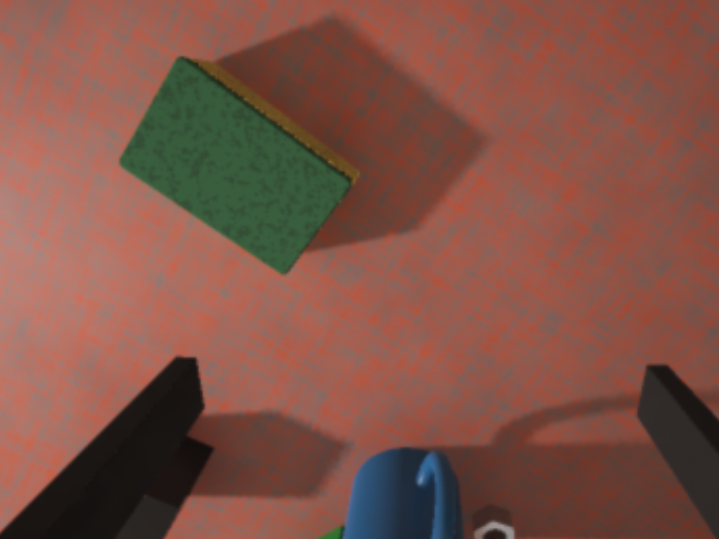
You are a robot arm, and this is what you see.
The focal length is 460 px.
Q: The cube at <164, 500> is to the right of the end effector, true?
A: No.
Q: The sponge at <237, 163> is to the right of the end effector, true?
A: No.
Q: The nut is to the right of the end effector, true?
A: Yes.
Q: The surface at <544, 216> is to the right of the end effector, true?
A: Yes.
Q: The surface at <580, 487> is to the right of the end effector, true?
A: Yes.
